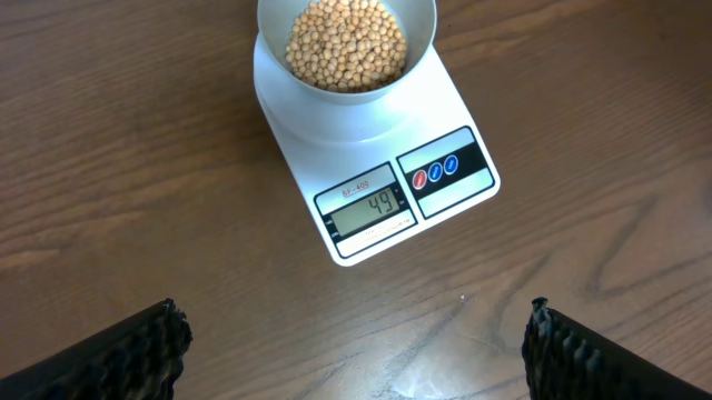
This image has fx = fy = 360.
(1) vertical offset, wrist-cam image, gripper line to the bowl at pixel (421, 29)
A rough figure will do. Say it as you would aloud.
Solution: Sixty-nine millimetres up.
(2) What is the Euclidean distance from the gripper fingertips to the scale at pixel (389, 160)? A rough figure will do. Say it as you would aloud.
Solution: Two hundred six millimetres.
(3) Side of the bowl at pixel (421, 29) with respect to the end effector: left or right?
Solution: Right.
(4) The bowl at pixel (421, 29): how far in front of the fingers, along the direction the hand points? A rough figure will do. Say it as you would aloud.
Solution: Two hundred seventeen millimetres.
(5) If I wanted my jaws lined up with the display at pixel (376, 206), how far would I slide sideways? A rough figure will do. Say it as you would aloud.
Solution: Fourteen millimetres to the right.
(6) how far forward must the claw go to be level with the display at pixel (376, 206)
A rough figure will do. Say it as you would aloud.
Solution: One hundred eighty-five millimetres.
